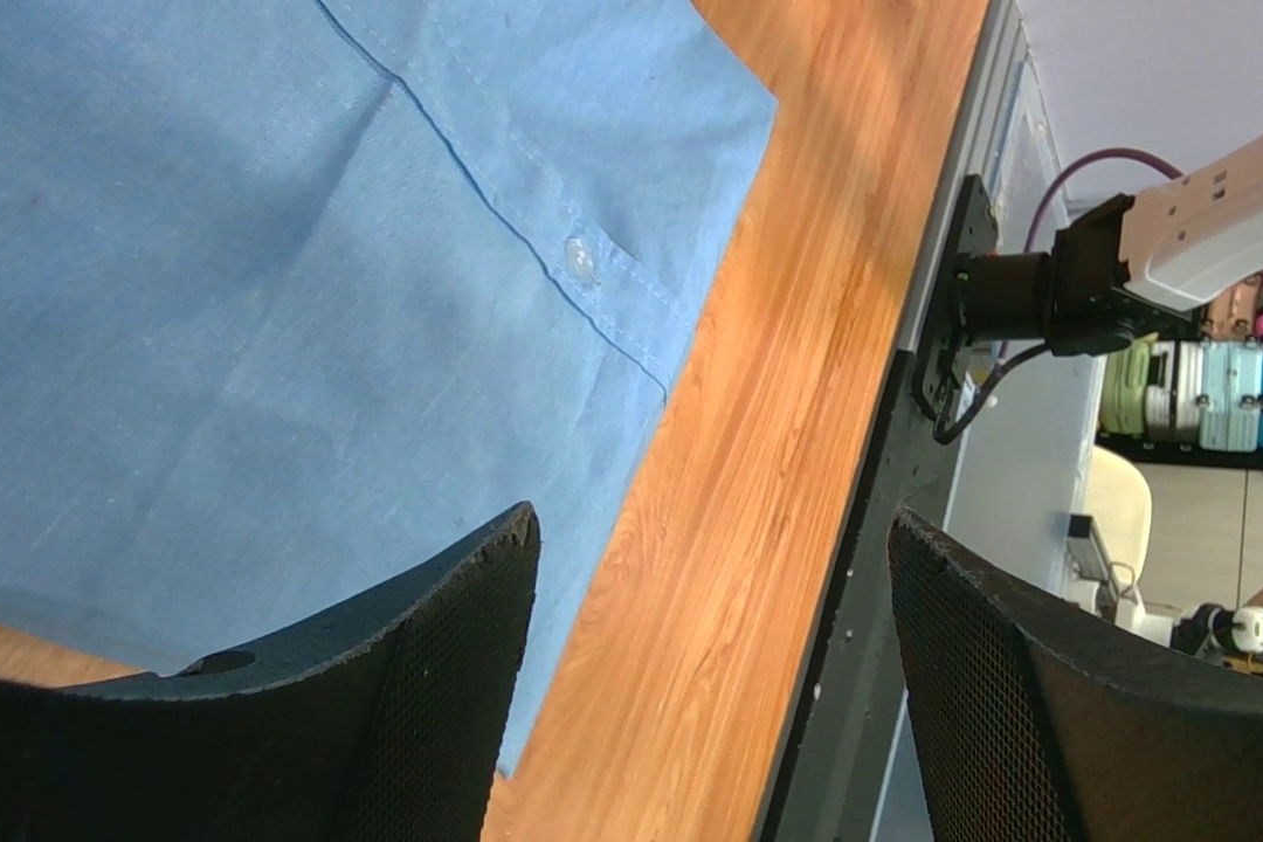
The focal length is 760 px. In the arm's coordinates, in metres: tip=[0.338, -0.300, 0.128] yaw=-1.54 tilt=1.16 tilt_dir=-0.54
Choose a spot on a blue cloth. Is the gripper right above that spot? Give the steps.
Blue cloth: pixel (347, 218)
Spot straight below the gripper: (402, 489)
Gap right in the picture ≈ -0.041 m
Gap up in the picture ≈ 0.062 m
Picture right, in the arm's axes = (cos(yaw), sin(yaw)) = (cos(-1.54), sin(-1.54)) = (0.031, -1.000)
Picture up, in the arm's axes = (-sin(yaw), cos(yaw)) = (1.000, 0.031)
Move = gap right * picture right + gap up * picture up = -0.041 * (0.031, -1.000) + 0.062 * (1.000, 0.031) = (0.061, 0.043) m
New position = tip + move = (0.338, -0.300) + (0.061, 0.043) = (0.399, -0.257) m
Length of the move = sqrt(0.061^2 + 0.043^2) = 0.075 m
Lined up (within 0.02 m)? 0.075 >= 0.02, so no
